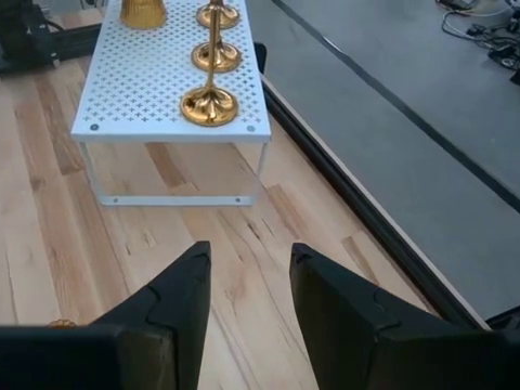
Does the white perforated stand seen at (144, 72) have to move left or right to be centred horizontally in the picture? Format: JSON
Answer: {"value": "right"}
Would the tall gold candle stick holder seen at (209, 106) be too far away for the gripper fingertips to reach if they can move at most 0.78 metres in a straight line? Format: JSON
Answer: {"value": false}
